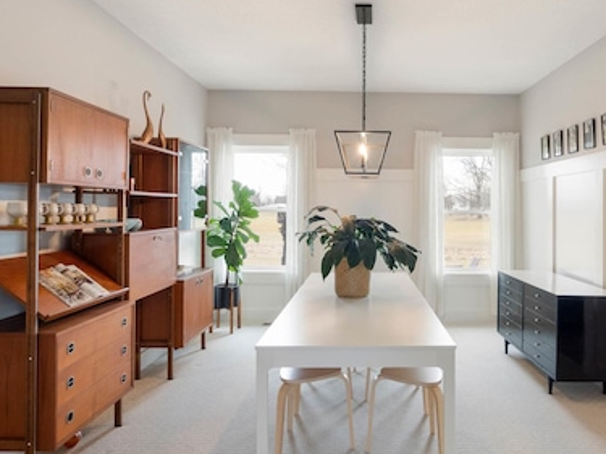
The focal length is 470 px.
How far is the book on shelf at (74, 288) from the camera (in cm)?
258.8
